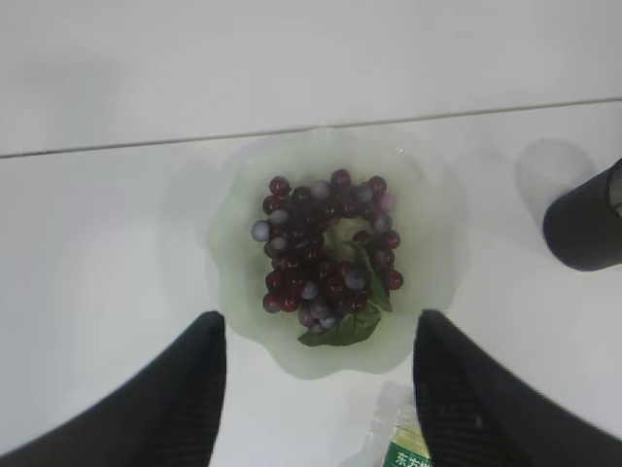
The spot at (570,61) or the spot at (2,411): which one is nearer the camera? The spot at (2,411)
How far is the spot at (194,176) away from the spot at (38,206) (millimetres)? 154 mm
Distance of the spot at (57,22) from the lens (millimetres)? 535 mm
Estimate how far the spot at (2,411) lies from the spot at (184,26) in the physical scene. [millimetres] 421 mm
Depth of the spot at (184,26) from the viewer (millimetres)? 539 mm
Along the viewing direction, how far away is the spot at (429,63) (millimetres)? 535 mm
Let me know the depth of the spot at (194,176). [millimetres] 489 mm
Straight-line distance, the spot at (57,22) to the spot at (570,61) (millimetres)? 572 mm
